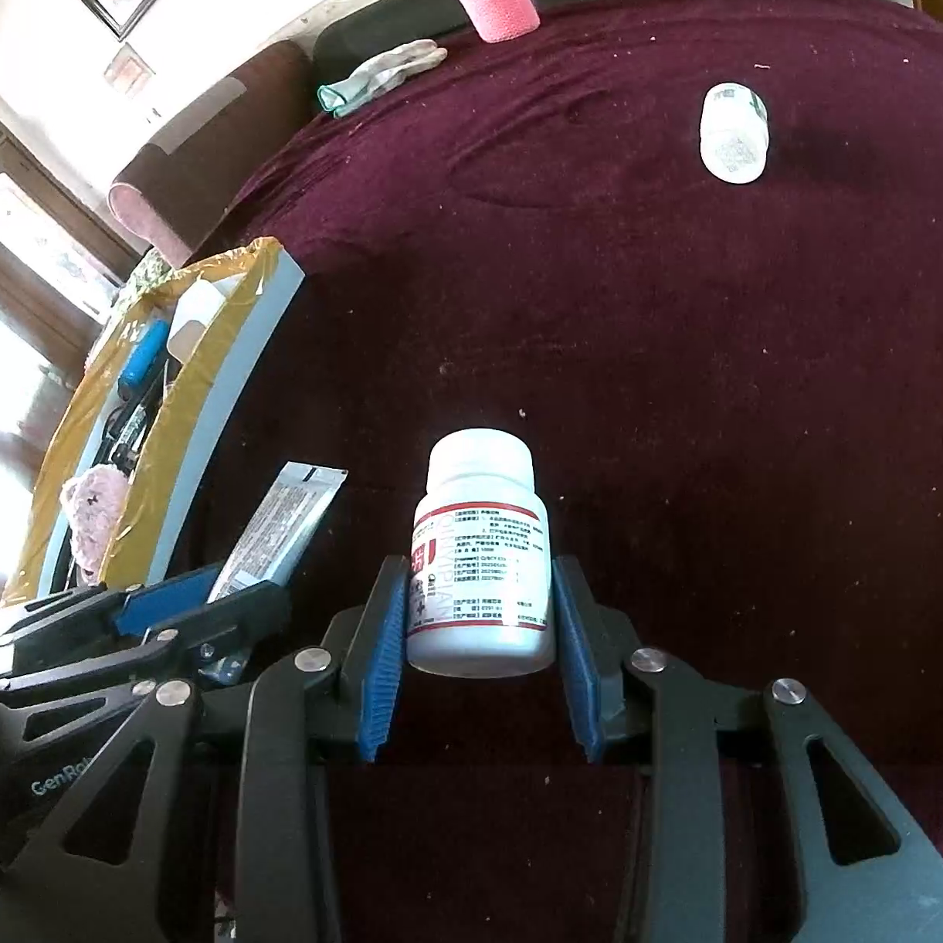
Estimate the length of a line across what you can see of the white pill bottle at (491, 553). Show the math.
True size ≈ 3.3 cm
Opposite edges: (410, 553), (551, 553)
Size in pixels = 551 - 410 = 141 px
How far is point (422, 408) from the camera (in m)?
0.178
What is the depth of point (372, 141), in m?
0.366
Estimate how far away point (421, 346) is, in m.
0.195
